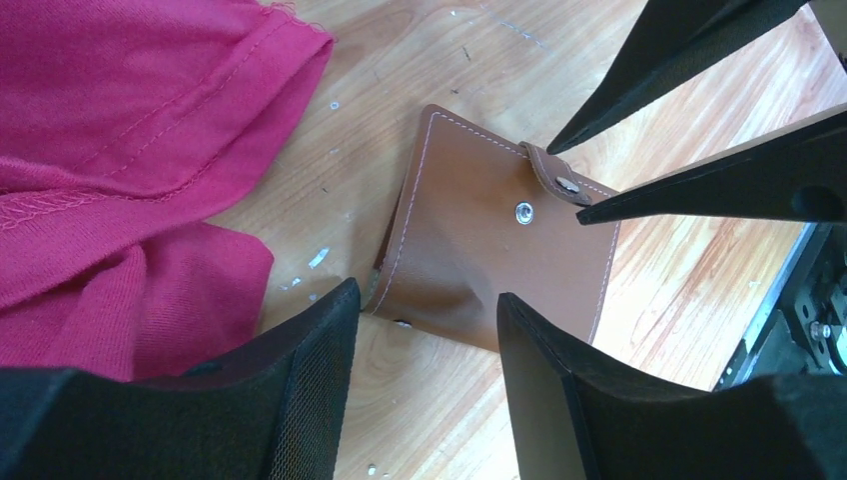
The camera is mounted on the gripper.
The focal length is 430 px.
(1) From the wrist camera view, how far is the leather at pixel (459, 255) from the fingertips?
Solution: 2.0 cm.
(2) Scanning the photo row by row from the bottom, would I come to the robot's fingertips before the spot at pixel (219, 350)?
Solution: No.
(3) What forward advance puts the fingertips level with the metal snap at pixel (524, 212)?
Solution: 3.7 cm forward.
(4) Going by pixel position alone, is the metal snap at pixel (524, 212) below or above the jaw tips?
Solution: In the image, the metal snap at pixel (524, 212) is above the jaw tips.
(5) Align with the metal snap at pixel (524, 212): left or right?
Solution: Right, no doubt.
